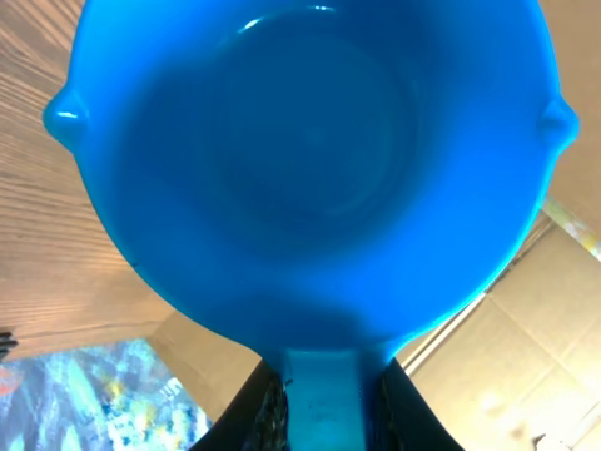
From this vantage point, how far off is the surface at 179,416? roughly 1.062 m
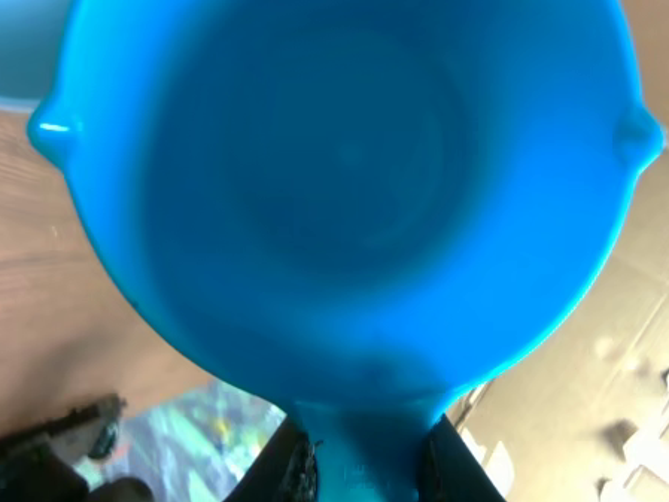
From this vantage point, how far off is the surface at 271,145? roughly 0.112 m
